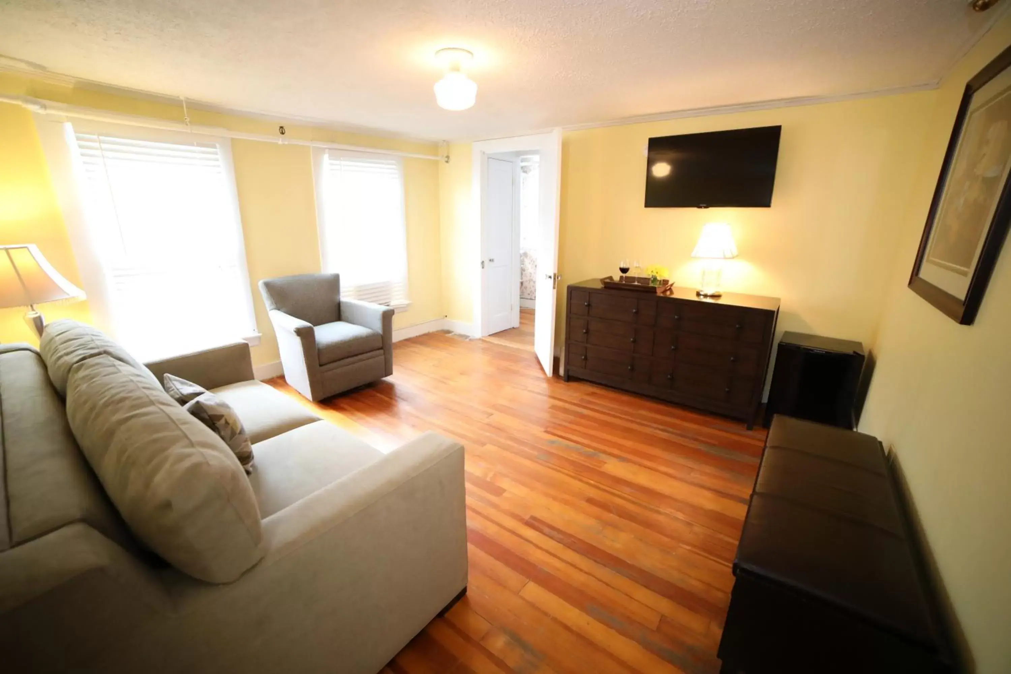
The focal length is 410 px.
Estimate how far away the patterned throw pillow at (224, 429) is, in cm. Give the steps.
Opposite edges: (187, 402), (251, 471)
Real size: about 33.7 cm
Size in pixels = sqrt((251 - 187)^2 + (471 - 402)^2) = 94 px
Depth = focal length * real size / size in pixels = 410 * 33.7 / 94 = 147.0 cm
